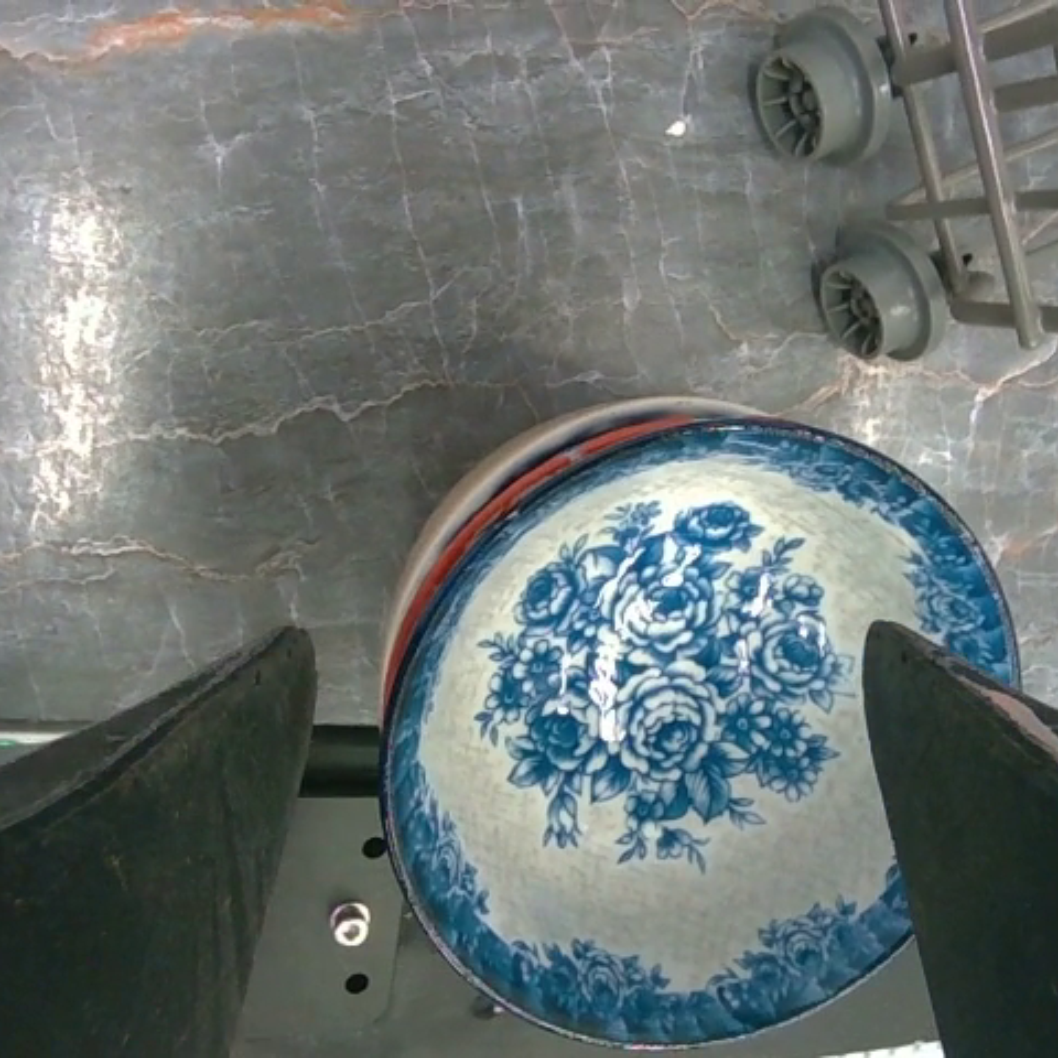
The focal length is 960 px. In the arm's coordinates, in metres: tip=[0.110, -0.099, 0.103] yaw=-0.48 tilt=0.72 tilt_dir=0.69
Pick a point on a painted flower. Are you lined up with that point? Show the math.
Painted flower: at (713, 527)
Spot straight below the gripper: (516, 582)
Gap right in the image ≈ 0.042 m
Gap up in the image ≈ 0.007 m
Image right, in the arm's axes = (cos(yaw), sin(yaw)) = (cos(-0.48), sin(-0.48)) = (0.887, -0.462)
Image up, in the arm's axes = (-sin(yaw), cos(yaw)) = (0.462, 0.887)
Move = gap right × image right + gap up × image up = 0.042 × (0.887, -0.462) + 0.007 × (0.462, 0.887) = (0.040, -0.013) m
New position = tip + move = (0.110, -0.099) + (0.040, -0.013) = (0.150, -0.112) m
Length of the move = √(0.040² + (-0.013)²) = 0.042 m
Lined up (within 0.02 m)? 0.042 ≥ 0.02, so no
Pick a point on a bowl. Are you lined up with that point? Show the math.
Bowl: at (640, 838)
Spot straight below the gripper: (516, 582)
Gap right in the image ≈ 0.026 m
Gap up in the image ≈ -0.061 m
Image right, in the arm's axes = (cos(yaw), sin(yaw)) = (cos(-0.48), sin(-0.48)) = (0.887, -0.462)
Image up, in the arm's axes = (-sin(yaw), cos(yaw)) = (0.462, 0.887)
Move = gap right × image right + gap up × image up = 0.026 × (0.887, -0.462) + (-0.061) × (0.462, 0.887) = (-0.005, -0.066) m
New position = tip + move = (0.110, -0.099) + (-0.005, -0.066) = (0.105, -0.165) m
Length of the move = √((-0.005)² + (-0.066)²) = 0.066 m
Lined up (within 0.02 m)? 0.066 ≥ 0.02, so no
